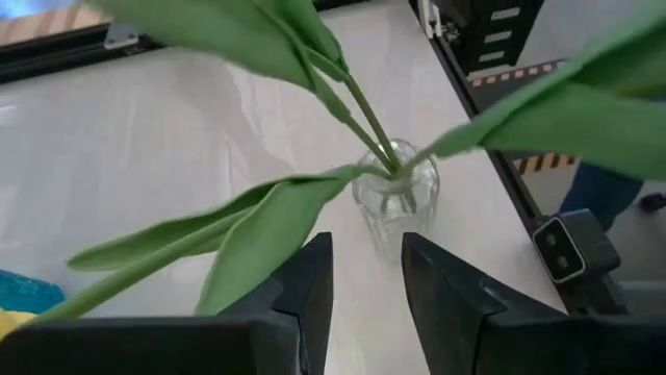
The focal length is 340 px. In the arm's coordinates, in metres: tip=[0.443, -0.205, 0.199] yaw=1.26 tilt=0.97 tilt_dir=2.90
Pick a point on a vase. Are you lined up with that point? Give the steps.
Vase: pixel (396, 202)
Spot straight below the gripper: (373, 356)
Error right in the image ~ 0.019 m
Error up in the image ~ 0.060 m
Image right, in the arm's axes = (cos(yaw), sin(yaw)) = (cos(1.26), sin(1.26)) = (0.306, 0.952)
Image up, in the arm's axes = (-sin(yaw), cos(yaw)) = (-0.952, 0.306)
Move = error right * image right + error up * image up = 0.019 * (0.306, 0.952) + 0.060 * (-0.952, 0.306) = (-0.051, 0.036) m
New position = tip + move = (0.443, -0.205) + (-0.051, 0.036) = (0.392, -0.169) m
Distance to move = sqrt((-0.051)**2 + 0.036**2) = 0.062 m
Lined up (within 0.02 m)? 0.062 >= 0.02, so no
